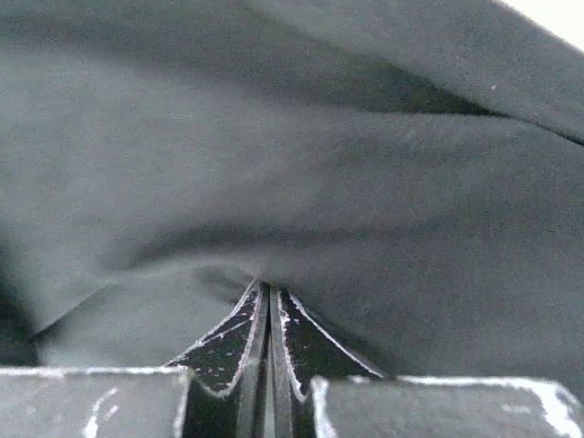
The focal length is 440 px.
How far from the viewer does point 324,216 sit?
12.0 centimetres

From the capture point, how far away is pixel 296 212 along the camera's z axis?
12.1cm

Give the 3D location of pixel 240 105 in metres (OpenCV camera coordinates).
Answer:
(-0.014, -0.030, 0.115)

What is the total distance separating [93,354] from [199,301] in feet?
0.197

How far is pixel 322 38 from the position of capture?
105mm

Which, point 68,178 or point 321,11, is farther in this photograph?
point 68,178

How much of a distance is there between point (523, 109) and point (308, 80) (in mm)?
51

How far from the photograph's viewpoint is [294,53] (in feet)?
0.356

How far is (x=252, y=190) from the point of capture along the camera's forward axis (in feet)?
0.400

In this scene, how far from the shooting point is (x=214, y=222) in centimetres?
12.9

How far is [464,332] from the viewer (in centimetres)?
12.7

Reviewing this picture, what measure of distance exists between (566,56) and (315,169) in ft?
0.203

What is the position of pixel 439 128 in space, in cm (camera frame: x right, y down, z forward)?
(3.5, -2.1, 10.6)

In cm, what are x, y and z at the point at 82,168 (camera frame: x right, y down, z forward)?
(-6.2, -1.5, 12.9)

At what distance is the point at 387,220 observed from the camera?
117 mm

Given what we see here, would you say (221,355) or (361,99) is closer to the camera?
(221,355)

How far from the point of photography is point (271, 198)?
12.1 centimetres

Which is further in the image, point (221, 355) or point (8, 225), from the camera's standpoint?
point (8, 225)

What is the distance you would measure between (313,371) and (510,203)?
68 mm

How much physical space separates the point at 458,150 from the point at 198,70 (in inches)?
2.67

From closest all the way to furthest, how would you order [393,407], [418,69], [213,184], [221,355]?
[393,407] → [221,355] → [418,69] → [213,184]

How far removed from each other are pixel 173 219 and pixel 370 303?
0.208ft

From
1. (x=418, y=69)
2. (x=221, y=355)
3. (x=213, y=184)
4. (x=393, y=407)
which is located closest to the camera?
(x=393, y=407)
